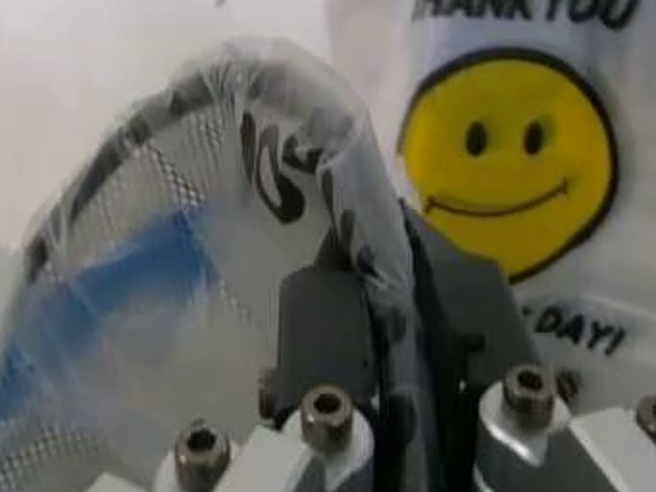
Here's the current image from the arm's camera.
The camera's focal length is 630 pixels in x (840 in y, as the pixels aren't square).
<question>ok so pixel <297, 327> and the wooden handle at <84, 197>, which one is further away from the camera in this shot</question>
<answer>This photo doesn't show any wooden handle.</answer>
<question>How much distance lies between pixel <526, 189> and pixel <29, 154>, point to point?</question>
<answer>About 50.0 cm</answer>
<question>Which is further off, pixel <235, 2> or the bag at <199, 221>?</question>
<answer>Pixel <235, 2></answer>
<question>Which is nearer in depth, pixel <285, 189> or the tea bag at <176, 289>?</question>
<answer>No tea bag in view, so I can't say.</answer>
